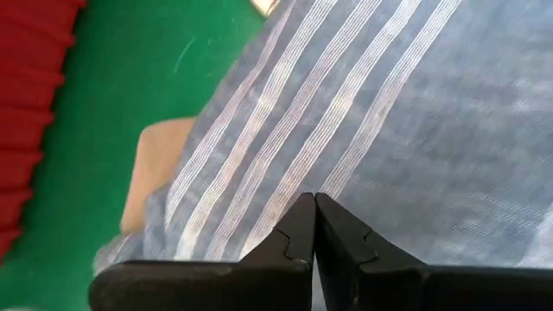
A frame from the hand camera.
| depth reading for the surface at (x=111, y=273) (cm) | 4 |
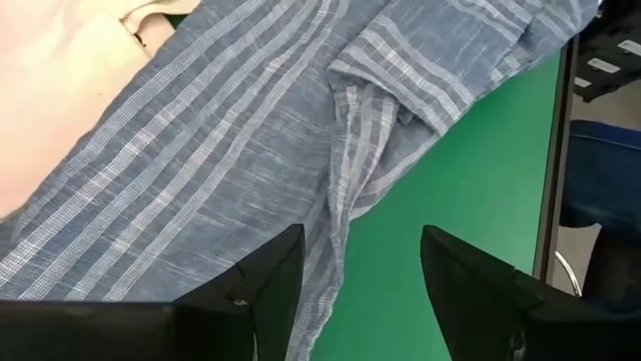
| depth reading for the striped shirt near (x=221, y=150) (cm) | 23 |
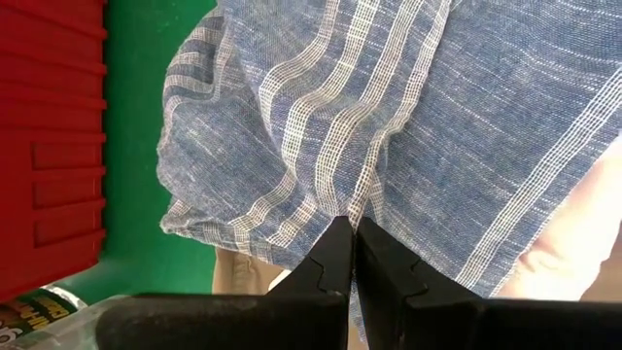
| depth reading for the surface at (x=513, y=155) (cm) | 12 |
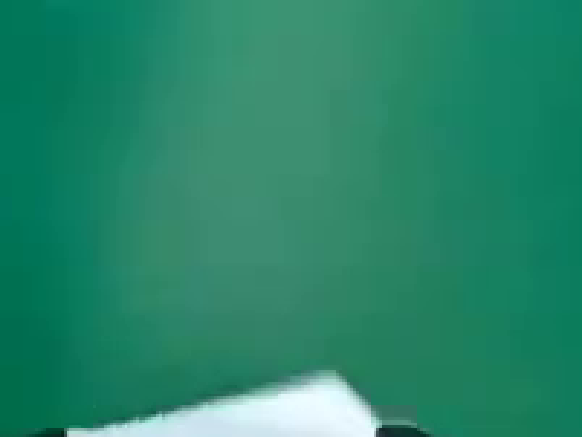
| depth reading for the surface at (x=308, y=122) (cm) | 15 |
